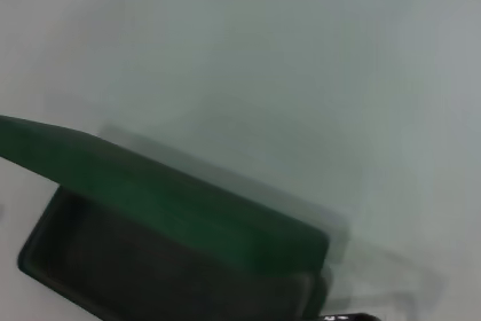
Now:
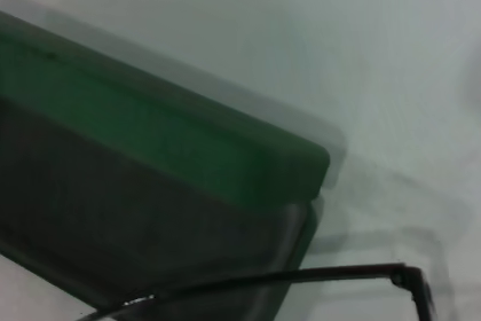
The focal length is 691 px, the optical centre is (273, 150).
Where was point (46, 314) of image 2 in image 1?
out of view
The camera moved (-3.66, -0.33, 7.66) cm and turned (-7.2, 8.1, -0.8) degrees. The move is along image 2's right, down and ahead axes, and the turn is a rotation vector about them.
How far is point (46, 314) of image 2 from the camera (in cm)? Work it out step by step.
Match in image 1: out of view, so can't triangulate
Estimated depth ≈ 26.6 cm
